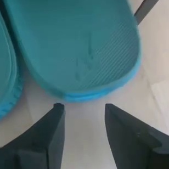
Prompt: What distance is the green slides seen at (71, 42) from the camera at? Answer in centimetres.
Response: 11.7 cm

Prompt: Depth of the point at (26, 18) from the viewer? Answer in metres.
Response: 0.115 m

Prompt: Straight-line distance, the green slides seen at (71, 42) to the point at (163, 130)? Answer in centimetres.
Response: 9.6 cm

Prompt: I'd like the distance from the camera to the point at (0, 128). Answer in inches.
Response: 4.9 in

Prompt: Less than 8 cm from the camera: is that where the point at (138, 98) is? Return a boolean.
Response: false

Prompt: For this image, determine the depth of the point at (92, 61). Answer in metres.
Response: 0.116 m

